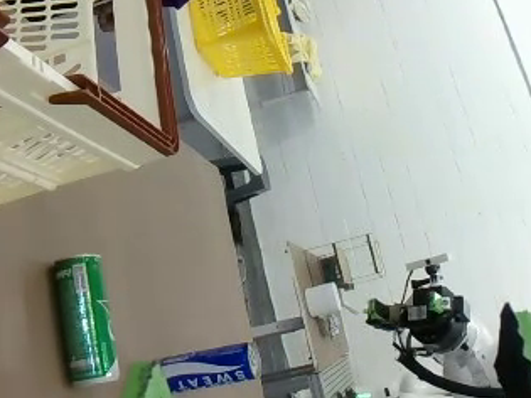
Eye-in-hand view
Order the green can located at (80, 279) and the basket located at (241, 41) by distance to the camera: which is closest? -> The green can
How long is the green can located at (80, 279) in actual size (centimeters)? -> About 12.8 cm
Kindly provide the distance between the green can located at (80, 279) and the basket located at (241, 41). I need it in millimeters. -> About 964 mm
